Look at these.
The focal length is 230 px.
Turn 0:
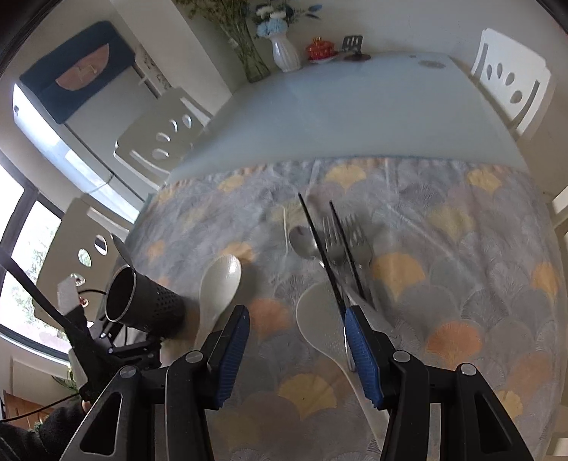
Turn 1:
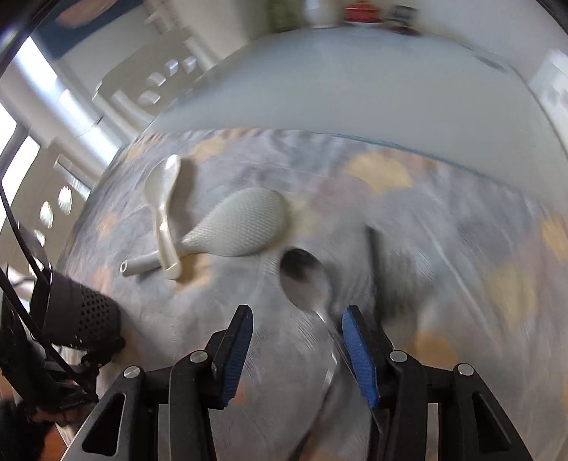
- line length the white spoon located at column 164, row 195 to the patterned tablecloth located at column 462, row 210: 28.9 cm
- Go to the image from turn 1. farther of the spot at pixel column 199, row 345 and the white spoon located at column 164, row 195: the white spoon located at column 164, row 195
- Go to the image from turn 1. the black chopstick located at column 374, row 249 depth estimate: 15.4 cm
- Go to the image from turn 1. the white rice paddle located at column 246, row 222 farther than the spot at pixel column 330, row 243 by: 2.6 cm
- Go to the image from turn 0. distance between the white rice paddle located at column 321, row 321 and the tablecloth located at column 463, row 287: 14.5 cm
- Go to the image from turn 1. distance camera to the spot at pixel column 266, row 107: 28.5 cm
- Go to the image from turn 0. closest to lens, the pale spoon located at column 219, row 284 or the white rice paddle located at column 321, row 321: the white rice paddle
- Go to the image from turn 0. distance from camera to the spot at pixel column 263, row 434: 16.3 cm
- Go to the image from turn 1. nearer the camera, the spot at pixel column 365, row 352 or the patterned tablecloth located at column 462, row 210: the spot at pixel column 365, row 352
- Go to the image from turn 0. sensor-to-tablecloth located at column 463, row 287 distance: 17.1 cm
